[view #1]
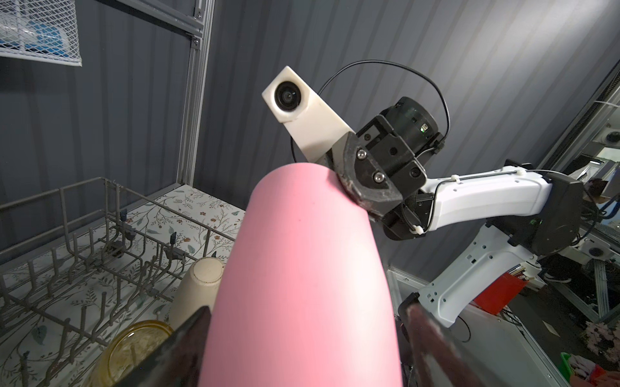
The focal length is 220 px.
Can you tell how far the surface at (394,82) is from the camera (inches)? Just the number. 23.0
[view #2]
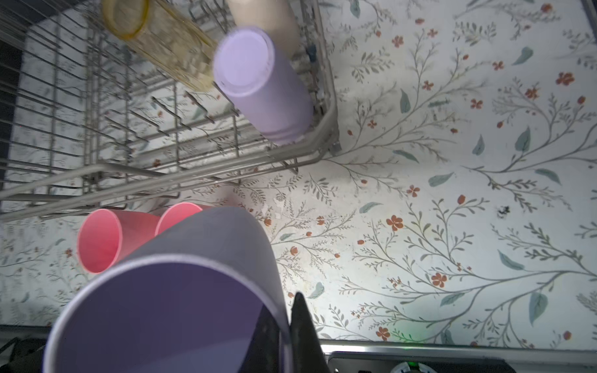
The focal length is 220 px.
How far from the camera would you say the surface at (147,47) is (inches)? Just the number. 9.1
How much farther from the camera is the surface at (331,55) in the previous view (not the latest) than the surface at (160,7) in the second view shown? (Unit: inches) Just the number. 14.1
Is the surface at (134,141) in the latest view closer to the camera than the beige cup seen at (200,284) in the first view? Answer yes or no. no
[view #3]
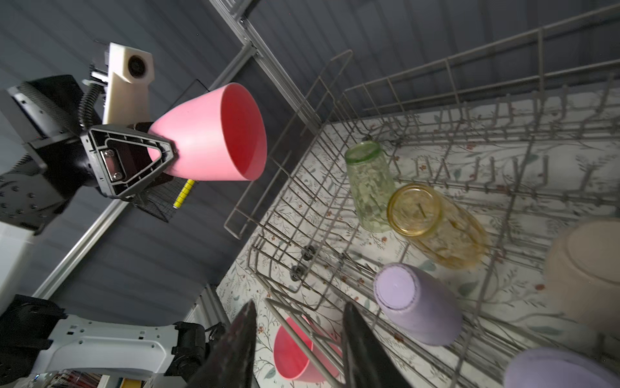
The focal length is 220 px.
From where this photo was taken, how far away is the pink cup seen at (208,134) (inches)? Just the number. 7.1
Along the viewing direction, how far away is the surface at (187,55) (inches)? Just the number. 26.1
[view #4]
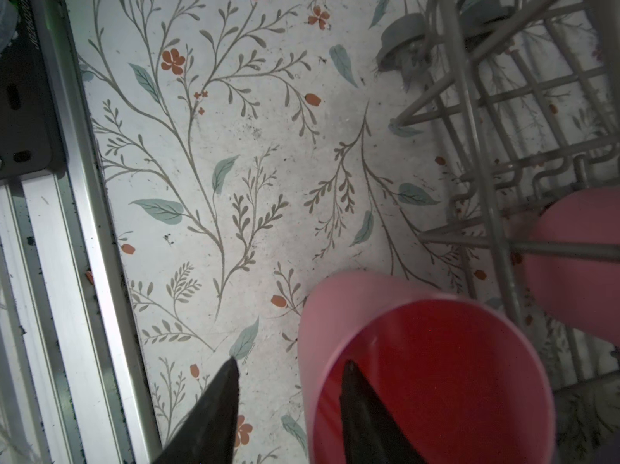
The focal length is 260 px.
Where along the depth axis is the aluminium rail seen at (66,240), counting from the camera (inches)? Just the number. 6.3
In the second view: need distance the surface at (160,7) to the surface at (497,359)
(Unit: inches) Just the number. 20.6
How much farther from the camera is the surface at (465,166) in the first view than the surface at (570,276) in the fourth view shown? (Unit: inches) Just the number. 18.7
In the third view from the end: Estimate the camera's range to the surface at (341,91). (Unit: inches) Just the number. 13.4
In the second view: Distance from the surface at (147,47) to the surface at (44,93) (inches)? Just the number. 21.7
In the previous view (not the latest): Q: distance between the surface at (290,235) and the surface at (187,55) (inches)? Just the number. 23.6
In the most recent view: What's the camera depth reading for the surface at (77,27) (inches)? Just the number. 6.2
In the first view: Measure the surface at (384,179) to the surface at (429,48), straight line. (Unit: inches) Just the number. 21.9
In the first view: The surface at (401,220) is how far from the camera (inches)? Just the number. 10.2
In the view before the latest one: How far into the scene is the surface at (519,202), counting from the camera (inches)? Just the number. 13.0
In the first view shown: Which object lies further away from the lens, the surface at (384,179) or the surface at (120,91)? surface at (120,91)
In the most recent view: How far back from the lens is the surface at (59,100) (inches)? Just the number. 6.1
